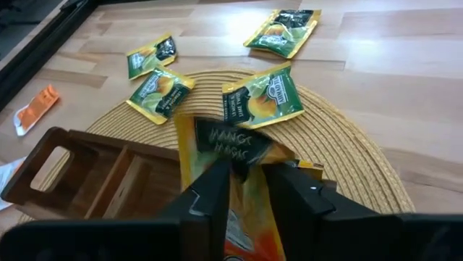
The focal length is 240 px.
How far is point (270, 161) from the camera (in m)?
0.093
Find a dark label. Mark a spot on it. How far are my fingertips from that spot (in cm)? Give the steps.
Where the fingertips would meet: pixel (253, 168), depth ≈ 10.9 cm
Dark label: pixel (240, 144), depth ≈ 9.6 cm
Ahead = object depth - fingertip depth = 9.6 - 10.9 = -1.3 cm
Right of the fingertips ≈ -0.6 cm
Down from the fingertips ≈ -1.2 cm
Straight-line distance = √(ahead² + right² + down²) = √((-1.3)² + (-0.6)² + (-1.2)²) = 1.9 cm
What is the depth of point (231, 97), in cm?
24.6
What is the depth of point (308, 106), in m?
0.213
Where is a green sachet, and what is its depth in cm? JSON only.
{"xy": [280, 37], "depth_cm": 26.9}
